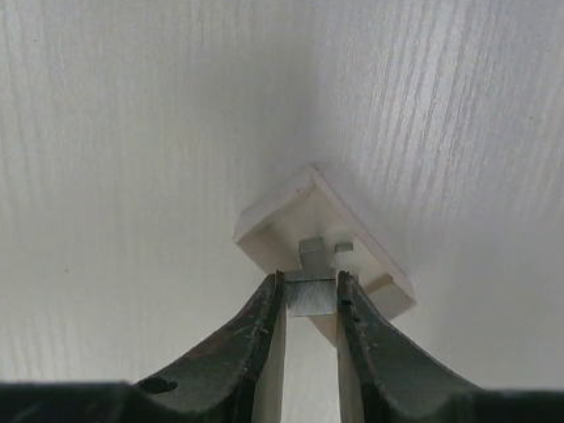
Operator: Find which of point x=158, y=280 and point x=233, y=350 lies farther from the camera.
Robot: Given point x=158, y=280 and point x=233, y=350, the farther one from the lens is point x=158, y=280.
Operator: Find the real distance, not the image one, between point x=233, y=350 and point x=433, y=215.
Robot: The direct distance between point x=233, y=350 and point x=433, y=215 works out to 9.2 cm.
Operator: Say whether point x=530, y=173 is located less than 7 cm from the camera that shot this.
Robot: Nope.
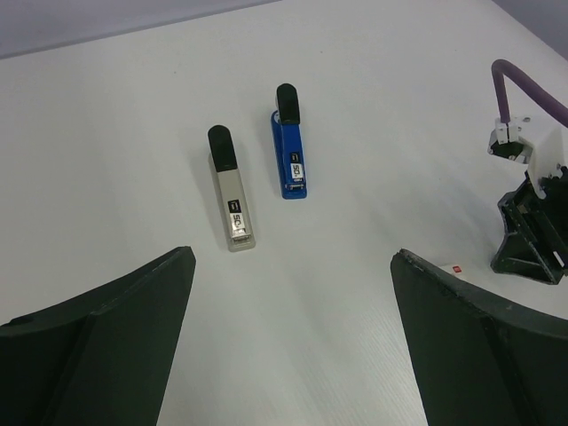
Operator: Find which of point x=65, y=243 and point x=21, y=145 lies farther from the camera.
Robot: Given point x=65, y=243 and point x=21, y=145, the farther one from the lens is point x=21, y=145.
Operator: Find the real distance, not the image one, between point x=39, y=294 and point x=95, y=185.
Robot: The direct distance between point x=39, y=294 and point x=95, y=185 works out to 14.1 cm.
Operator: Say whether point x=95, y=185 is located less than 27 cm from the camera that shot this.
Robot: Nope.
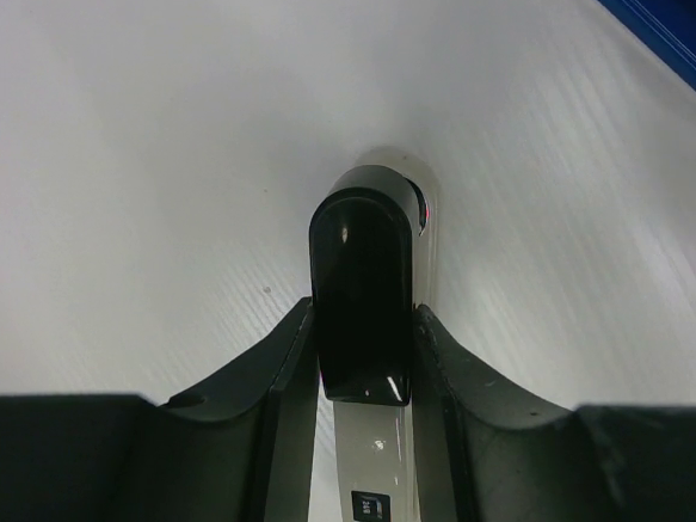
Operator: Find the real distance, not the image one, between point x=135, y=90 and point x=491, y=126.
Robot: The direct distance between point x=135, y=90 and point x=491, y=126 works out to 14.1 cm.
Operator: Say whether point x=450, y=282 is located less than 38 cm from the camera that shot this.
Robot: Yep.
